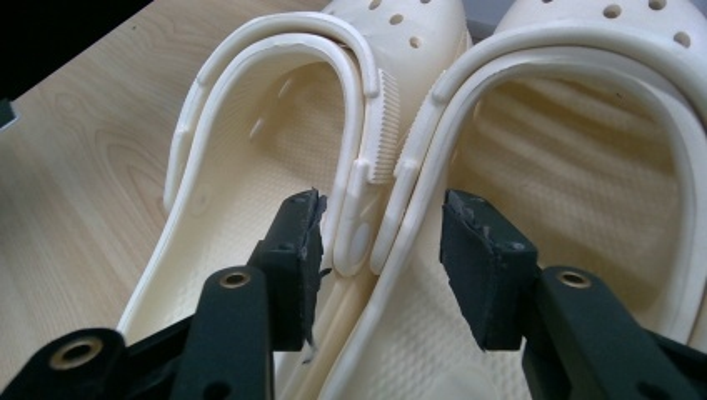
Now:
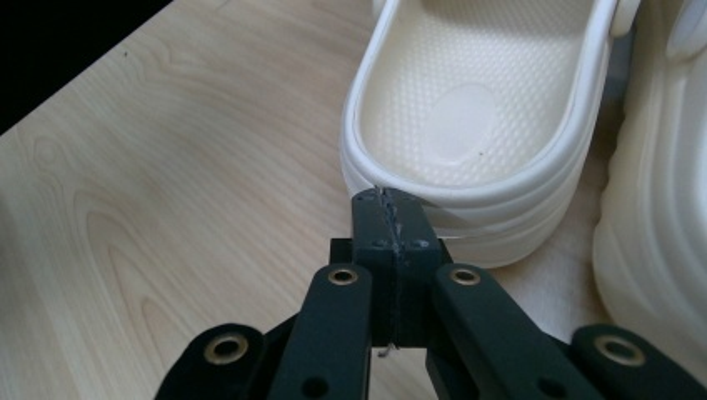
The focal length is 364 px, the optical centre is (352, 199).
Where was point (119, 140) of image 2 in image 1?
[132, 92]
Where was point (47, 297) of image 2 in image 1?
[78, 204]
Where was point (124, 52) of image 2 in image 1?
[132, 26]
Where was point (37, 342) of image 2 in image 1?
[72, 234]
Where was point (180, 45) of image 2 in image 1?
[183, 20]
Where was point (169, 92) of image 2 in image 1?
[174, 55]
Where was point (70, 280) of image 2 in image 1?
[96, 192]
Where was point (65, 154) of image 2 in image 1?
[85, 104]
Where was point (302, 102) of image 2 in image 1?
hidden
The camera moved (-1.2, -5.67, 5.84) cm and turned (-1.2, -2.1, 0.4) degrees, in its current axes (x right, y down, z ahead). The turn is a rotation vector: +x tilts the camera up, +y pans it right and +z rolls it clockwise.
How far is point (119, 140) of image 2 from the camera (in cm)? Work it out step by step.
Match in image 1: (132, 92)
Lens distortion: small
Without the rotation = (132, 92) rotated by (1.2, 2.1, -0.4) degrees = (148, 88)
Shift in y = 88 − 140 = -52 px
Pixels from centre = 88 − 199 = -111 px
Depth = (focal length × move down − pixels from centre × move ahead) ÷ shift = (364 × (-5.67) − (-111) × 5.84) ÷ (-52) = (-2063.88 − (-648.24)) ÷ (-52) = -1415.64 ÷ (-52) = 27.2 cm
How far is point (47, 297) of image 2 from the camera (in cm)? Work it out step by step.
Match in image 1: (78, 204)
Lens distortion: small
Without the rotation = (78, 204) rotated by (1.2, 2.1, -0.4) degrees = (98, 198)
Shift in y = 198 − 297 = -99 px
Pixels from centre = 198 − 199 = -1 px
Depth = (focal length × move down − pixels from centre × move ahead) ÷ shift = (364 × (-5.67) − (-1) × 5.84) ÷ (-99) = (-2063.88 − (-5.84)) ÷ (-99) = -2058.04 ÷ (-99) = 20.8 cm
